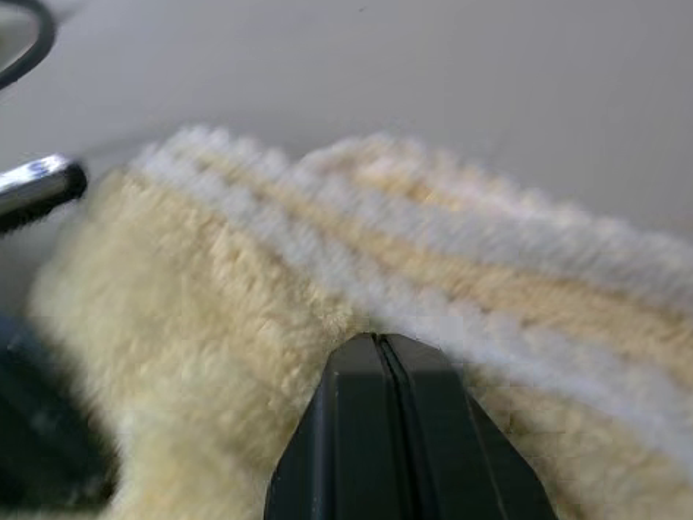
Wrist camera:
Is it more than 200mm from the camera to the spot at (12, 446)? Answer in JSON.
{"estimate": false}

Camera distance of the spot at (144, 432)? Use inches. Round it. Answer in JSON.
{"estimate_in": 3}

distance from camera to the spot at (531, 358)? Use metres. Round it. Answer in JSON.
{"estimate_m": 0.09}

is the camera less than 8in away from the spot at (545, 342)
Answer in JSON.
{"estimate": true}

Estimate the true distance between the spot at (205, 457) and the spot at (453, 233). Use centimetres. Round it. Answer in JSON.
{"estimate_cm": 6}

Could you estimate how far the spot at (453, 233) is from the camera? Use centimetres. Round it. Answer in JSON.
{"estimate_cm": 10}

